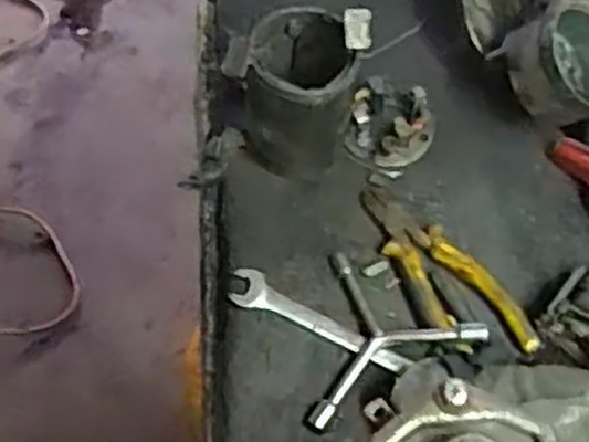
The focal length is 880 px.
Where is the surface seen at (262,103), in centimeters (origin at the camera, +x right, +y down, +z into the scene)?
(-2.2, -8.1, 60.7)

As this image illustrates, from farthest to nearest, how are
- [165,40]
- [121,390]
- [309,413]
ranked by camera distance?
[165,40], [121,390], [309,413]

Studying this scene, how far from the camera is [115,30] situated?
1.856 meters

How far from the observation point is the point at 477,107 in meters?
0.698

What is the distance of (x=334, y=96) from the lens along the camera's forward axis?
0.578 meters

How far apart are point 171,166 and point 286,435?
3.650 feet

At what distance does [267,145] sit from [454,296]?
0.172 metres

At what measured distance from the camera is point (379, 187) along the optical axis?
66.2cm

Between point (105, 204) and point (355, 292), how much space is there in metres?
1.065

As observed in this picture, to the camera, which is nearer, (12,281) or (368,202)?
(368,202)

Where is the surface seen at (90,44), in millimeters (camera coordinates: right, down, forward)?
(-427, -368, 1831)

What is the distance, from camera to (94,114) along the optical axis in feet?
5.732

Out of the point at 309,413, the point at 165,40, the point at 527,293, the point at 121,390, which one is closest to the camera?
the point at 309,413

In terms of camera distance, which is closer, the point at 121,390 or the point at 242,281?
the point at 242,281

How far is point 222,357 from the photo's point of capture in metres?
0.604

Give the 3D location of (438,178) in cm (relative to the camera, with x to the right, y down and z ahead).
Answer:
(11.0, -3.3, 67.1)

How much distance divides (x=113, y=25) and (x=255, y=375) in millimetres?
1421

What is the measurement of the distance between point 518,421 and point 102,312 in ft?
4.106

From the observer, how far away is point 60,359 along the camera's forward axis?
4.893 ft

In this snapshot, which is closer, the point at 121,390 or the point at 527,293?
the point at 527,293

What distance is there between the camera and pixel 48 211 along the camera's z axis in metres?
1.615

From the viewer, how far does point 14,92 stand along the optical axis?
5.801ft

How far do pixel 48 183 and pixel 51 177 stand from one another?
0.047ft
